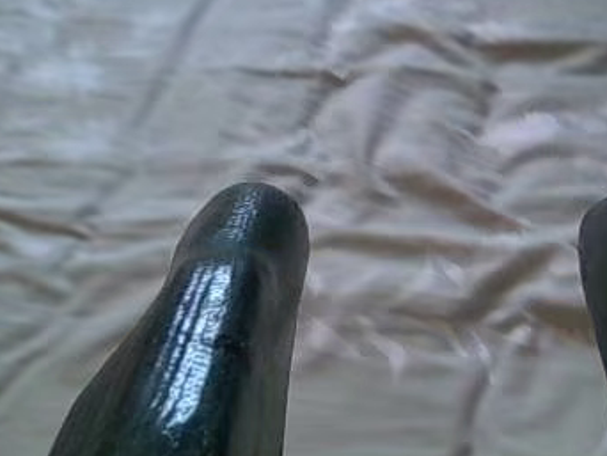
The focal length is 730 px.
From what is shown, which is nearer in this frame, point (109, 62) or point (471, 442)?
point (471, 442)

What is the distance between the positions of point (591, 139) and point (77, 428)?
55.9 centimetres

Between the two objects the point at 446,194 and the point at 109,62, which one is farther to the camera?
the point at 109,62

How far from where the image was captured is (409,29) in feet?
2.221

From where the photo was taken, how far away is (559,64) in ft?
2.050

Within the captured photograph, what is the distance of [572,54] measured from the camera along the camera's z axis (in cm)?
63.3

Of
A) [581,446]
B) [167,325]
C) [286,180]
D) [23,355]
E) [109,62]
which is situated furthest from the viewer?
[109,62]

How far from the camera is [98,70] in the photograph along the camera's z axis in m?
0.671

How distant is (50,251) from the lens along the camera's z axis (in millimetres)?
518

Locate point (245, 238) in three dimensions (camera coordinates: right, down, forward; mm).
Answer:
(-6, 1, 84)

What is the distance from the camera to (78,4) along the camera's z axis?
759 mm

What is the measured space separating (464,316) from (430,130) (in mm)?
188

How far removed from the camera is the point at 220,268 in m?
0.077

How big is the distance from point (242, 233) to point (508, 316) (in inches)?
15.13

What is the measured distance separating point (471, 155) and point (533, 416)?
226mm

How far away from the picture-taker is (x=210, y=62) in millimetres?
664

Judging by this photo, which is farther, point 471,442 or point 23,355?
point 23,355

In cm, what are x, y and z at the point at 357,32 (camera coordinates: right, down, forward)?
(5.2, -18.7, 68.0)

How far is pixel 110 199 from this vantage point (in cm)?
55.2

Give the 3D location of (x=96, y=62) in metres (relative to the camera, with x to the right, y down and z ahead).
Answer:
(-0.189, -0.152, 0.681)

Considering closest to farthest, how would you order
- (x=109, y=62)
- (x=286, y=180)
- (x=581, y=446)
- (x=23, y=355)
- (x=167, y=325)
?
(x=167, y=325)
(x=581, y=446)
(x=23, y=355)
(x=286, y=180)
(x=109, y=62)

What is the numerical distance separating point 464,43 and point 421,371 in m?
0.356

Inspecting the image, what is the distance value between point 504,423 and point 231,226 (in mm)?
349
